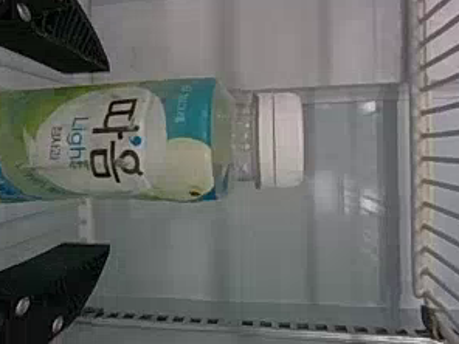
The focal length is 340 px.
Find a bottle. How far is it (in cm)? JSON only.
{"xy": [158, 140], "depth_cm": 12.4}
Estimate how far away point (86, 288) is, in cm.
14.2
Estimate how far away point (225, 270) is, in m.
0.307
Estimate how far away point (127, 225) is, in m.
0.320
